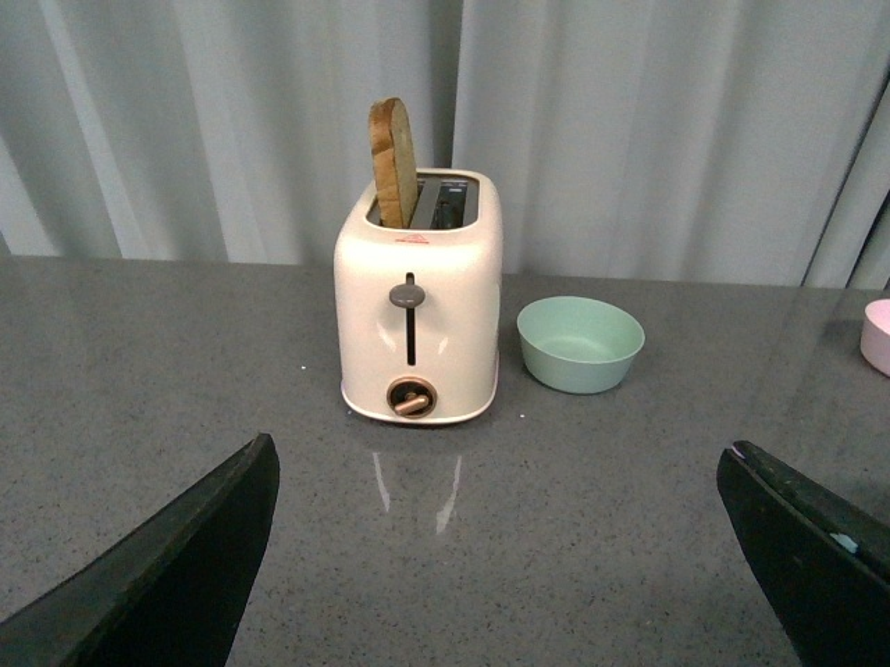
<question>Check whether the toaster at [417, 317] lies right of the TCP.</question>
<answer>No</answer>
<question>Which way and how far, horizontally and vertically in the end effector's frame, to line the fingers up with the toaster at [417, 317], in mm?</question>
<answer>Move 27 mm to the left and 115 mm down.</answer>
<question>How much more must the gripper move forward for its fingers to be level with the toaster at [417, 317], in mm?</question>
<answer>277 mm more.</answer>
